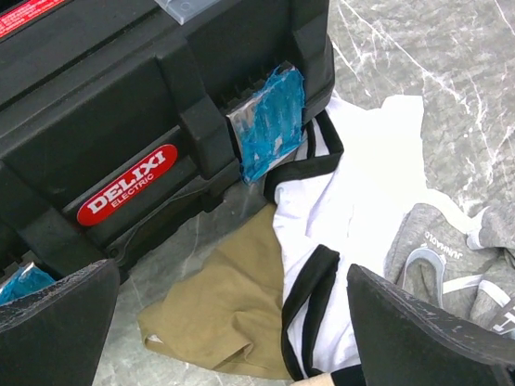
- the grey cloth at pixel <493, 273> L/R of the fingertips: right
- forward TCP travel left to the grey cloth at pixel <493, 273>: 11.3 centimetres
